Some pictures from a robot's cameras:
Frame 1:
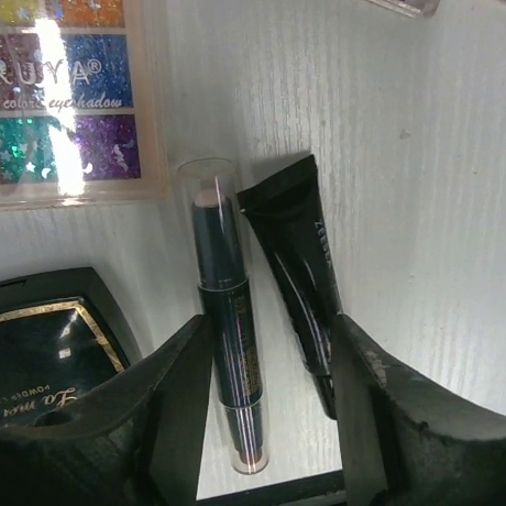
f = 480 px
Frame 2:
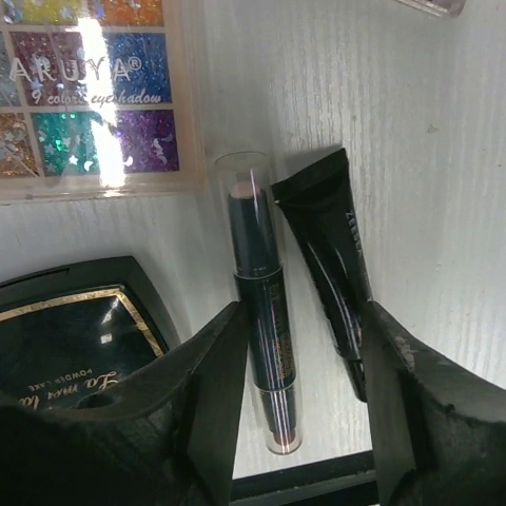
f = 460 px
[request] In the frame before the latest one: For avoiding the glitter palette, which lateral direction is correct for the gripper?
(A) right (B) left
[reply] A
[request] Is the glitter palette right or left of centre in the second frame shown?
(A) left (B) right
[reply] A
